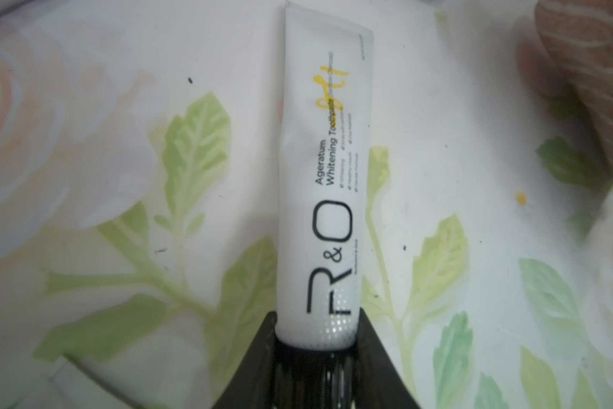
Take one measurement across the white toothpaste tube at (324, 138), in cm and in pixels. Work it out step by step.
Real size ≈ 14.0 cm
Edges: (315, 350), (330, 15)
Apparent size = √((330 − 315)² + (350 − 15)²) = 335 px
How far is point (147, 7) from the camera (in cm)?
11.0
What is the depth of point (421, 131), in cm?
12.9
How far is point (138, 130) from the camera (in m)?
0.103
